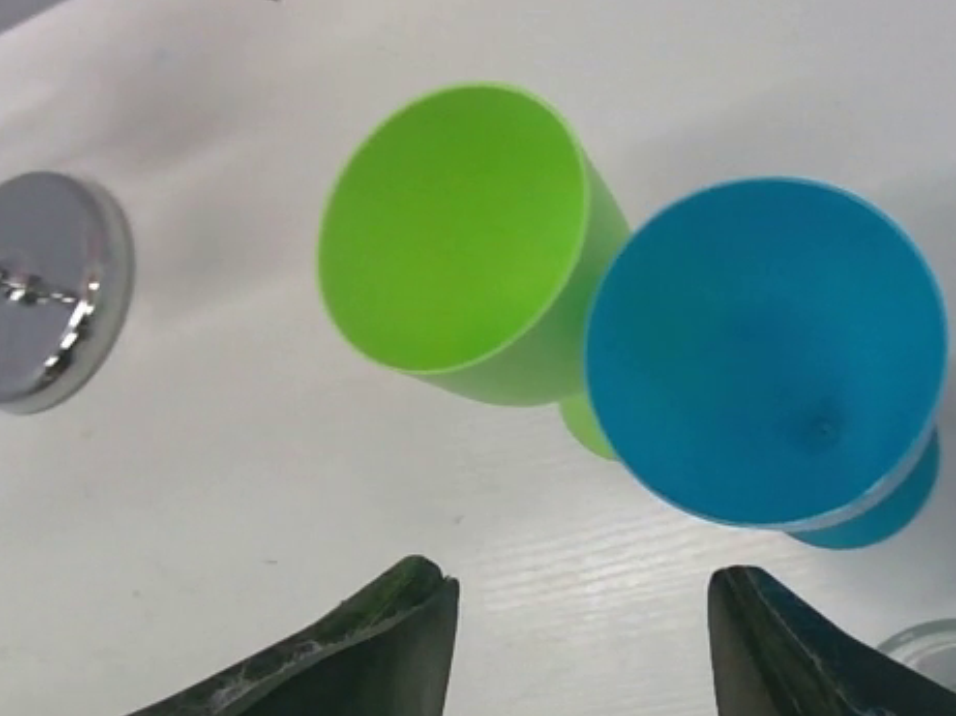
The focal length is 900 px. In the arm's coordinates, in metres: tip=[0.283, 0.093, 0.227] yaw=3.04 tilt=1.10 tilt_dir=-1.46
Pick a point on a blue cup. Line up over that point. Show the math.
Blue cup: at (766, 323)
Where the gripper would land: (797, 611)
Error right in the image ≈ 0.010 m (measured in the arm's xy plane; from this camera angle, the point appears left of the landing spot)
Error up in the image ≈ 0.083 m
Image right, in the arm's axes = (cos(yaw), sin(yaw)) = (cos(3.04), sin(3.04)) = (-0.995, 0.101)
Image up, in the arm's axes = (-sin(yaw), cos(yaw)) = (-0.101, -0.995)
Move = error right * image right + error up * image up = 0.010 * (-0.995, 0.101) + 0.083 * (-0.101, -0.995) = (-0.018, -0.082) m
New position = tip + move = (0.283, 0.093) + (-0.018, -0.082) = (0.265, 0.011) m
Distance to move = sqrt((-0.018)^2 + (-0.082)^2) = 0.084 m
Lined up already (within 0.02 m)? 0.084 >= 0.02, so no
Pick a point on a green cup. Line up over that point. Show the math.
Green cup: at (474, 230)
Where the gripper would land: (797, 611)
Error right in the image ≈ -0.076 m
Error up in the image ≈ 0.116 m
Image right, in the arm's axes = (cos(yaw), sin(yaw)) = (cos(3.04), sin(3.04)) = (-0.995, 0.101)
Image up, in the arm's axes = (-sin(yaw), cos(yaw)) = (-0.101, -0.995)
Move = error right * image right + error up * image up = -0.076 * (-0.995, 0.101) + 0.116 * (-0.101, -0.995) = (0.064, -0.123) m
New position = tip + move = (0.283, 0.093) + (0.064, -0.123) = (0.347, -0.030) m
Distance to move = sqrt(0.064^2 + (-0.123)^2) = 0.139 m
Lined up already (within 0.02 m)? 0.139 >= 0.02, so no
